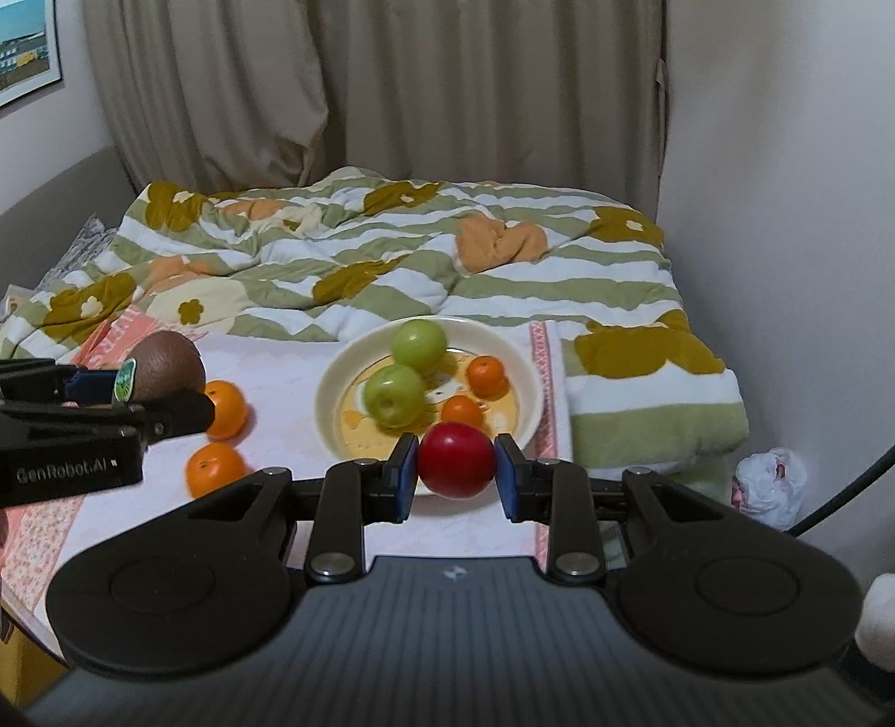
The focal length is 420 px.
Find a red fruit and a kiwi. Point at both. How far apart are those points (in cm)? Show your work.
Red fruit: at (455, 458), depth ≈ 12.7 cm
Kiwi: at (166, 359), depth ≈ 15.6 cm
Difference across the image ≈ 13.3 cm
Depth difference = 15.6 - 12.7 = 2.9 cm
Straight-line distance = sqrt(difference across the image^2 + depth difference^2) = sqrt(13.3^2 + 2.9^2) = 13.6 cm
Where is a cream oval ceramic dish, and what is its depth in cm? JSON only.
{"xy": [349, 435], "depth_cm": 36.0}
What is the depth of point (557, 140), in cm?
130.3
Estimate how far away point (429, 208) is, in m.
1.145
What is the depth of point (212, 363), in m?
0.449
